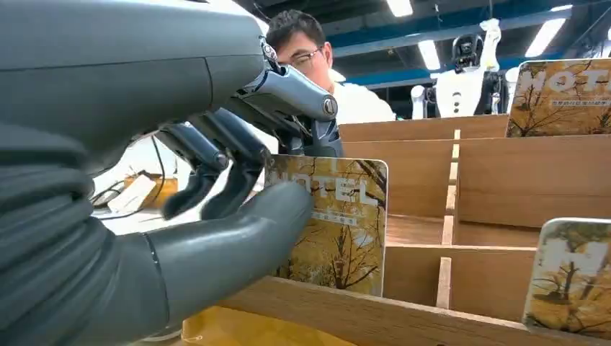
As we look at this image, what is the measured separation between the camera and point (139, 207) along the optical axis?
2.135ft

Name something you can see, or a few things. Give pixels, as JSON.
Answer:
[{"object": "hotel card", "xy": [339, 223]}]
